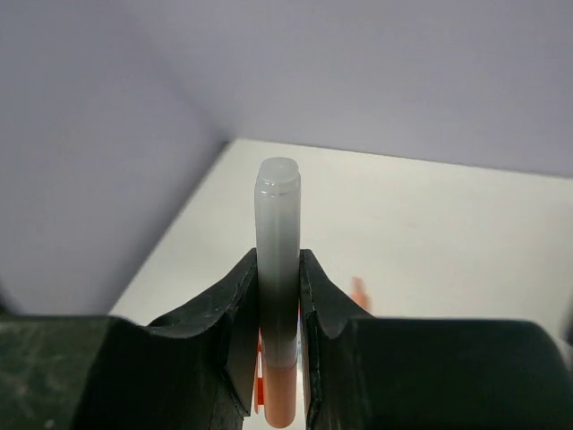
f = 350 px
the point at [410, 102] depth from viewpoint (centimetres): 58.9
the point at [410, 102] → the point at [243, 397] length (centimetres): 59.1
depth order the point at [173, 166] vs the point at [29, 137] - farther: point at [173, 166]
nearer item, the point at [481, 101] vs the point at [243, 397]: point at [243, 397]
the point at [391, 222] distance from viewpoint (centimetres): 63.1
